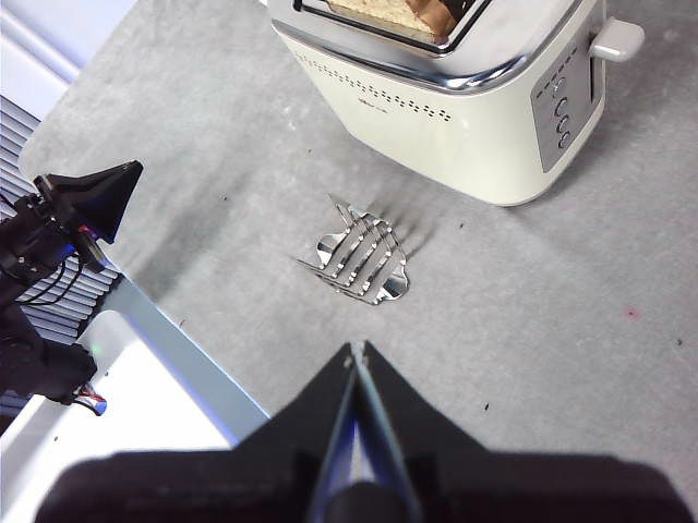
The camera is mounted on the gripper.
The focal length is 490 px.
The direct distance between the spot at (268, 390) and the rack located at (362, 256) works out to 16.1 centimeters.
The depth of the rack located at (362, 256) minus the depth of the spot at (470, 180) comes out to 8.1 centimeters.
The camera is separated from the spot at (658, 78) by 44.1 centimeters.
From the viewpoint of this photo, the spot at (86, 493) is 5.3 centimeters away.
Between the spot at (380, 158) and the spot at (658, 78), the distance is 26.6 centimeters.
